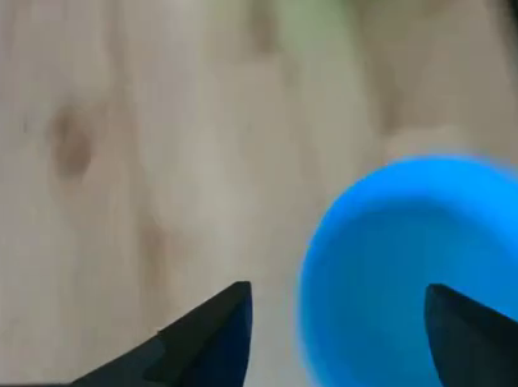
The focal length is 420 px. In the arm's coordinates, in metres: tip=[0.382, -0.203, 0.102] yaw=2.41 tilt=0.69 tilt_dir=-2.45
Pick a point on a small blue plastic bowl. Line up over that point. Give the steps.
Small blue plastic bowl: at (440, 221)
Spot straight below the gripper: (308, 338)
Gap right in the picture ≈ 0.063 m
Gap up in the picture ≈ 0.055 m
Picture right, in the arm's axes = (cos(yaw), sin(yaw)) = (cos(2.41), sin(2.41)) = (-0.744, 0.668)
Picture up, in the arm's axes = (-sin(yaw), cos(yaw)) = (-0.668, -0.744)
Move = gap right × picture right + gap up × picture up = 0.063 × (-0.744, 0.668) + 0.055 × (-0.668, -0.744) = (-0.084, 0.001) m
New position = tip + move = (0.382, -0.203) + (-0.084, 0.001) = (0.298, -0.202) m
Length of the move = √((-0.084)² + 0.001²) = 0.084 m
Lined up before moving (within 0.02 m)? 0.084 ≥ 0.02, so no
